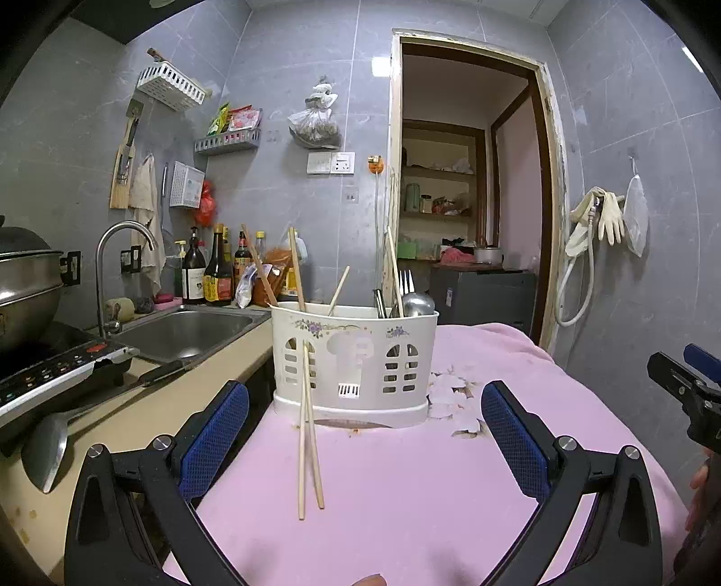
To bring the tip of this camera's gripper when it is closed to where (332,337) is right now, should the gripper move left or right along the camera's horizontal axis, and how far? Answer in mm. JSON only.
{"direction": "left", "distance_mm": 29}

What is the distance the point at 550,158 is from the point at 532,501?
126.3 cm

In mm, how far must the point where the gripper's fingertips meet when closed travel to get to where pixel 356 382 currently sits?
156

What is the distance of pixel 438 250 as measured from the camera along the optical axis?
2137 millimetres

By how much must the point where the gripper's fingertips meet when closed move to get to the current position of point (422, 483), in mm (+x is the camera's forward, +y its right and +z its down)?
(72, 53, 123)

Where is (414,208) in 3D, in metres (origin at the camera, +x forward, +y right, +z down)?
(2.139, 0.428, -0.778)

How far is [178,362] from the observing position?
34.8 cm

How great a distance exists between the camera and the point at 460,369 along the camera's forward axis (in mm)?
447

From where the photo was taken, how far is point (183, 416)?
253 millimetres

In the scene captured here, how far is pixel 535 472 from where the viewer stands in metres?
0.06

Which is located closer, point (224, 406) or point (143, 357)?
point (224, 406)

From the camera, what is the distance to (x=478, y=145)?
1.92 metres

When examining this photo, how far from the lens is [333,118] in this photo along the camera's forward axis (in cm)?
81.7

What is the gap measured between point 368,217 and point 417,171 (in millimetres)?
1486

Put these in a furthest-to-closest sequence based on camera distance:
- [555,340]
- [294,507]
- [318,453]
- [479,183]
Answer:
[479,183]
[555,340]
[318,453]
[294,507]

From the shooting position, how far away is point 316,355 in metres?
0.28

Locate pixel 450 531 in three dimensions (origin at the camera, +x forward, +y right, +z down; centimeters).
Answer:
(14.7, 6.6, 17.0)

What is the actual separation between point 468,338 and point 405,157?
6.573ft

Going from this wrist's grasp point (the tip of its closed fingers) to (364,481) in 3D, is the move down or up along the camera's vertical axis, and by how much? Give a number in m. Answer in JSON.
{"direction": "down", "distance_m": 0.120}

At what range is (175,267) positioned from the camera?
2.565 ft

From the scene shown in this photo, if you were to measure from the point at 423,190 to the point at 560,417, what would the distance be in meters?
2.20

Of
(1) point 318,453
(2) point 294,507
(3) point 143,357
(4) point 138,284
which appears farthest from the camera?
(4) point 138,284

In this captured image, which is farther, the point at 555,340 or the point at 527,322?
the point at 527,322

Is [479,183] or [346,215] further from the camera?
[479,183]

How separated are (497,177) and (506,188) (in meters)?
0.20

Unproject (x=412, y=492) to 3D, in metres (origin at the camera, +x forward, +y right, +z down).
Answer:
(0.192, 0.043, 0.160)

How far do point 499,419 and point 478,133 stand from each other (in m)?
2.53
